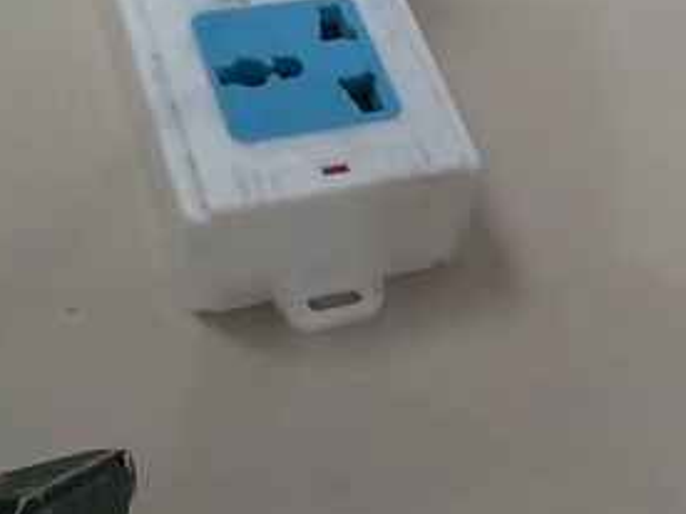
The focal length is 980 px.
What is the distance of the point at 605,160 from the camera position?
0.796ft

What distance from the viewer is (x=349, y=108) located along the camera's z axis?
0.19m

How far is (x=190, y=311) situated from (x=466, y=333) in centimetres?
5.8

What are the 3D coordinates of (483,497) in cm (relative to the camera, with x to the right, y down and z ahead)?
(2.7, 4.6, 18.4)

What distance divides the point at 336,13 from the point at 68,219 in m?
0.07

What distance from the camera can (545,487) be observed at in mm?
187

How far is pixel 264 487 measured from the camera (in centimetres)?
18.1

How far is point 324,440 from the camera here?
18.9 cm

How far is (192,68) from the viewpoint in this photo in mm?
194

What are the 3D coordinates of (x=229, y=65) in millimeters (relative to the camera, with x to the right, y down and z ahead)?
(-22, -36, 196)

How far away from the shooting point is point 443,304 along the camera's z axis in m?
0.21

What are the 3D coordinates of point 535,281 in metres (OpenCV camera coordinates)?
(0.043, 0.006, 0.218)

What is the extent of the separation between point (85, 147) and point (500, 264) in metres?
0.10

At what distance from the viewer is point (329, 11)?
0.21 metres

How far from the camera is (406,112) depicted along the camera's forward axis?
0.20 m
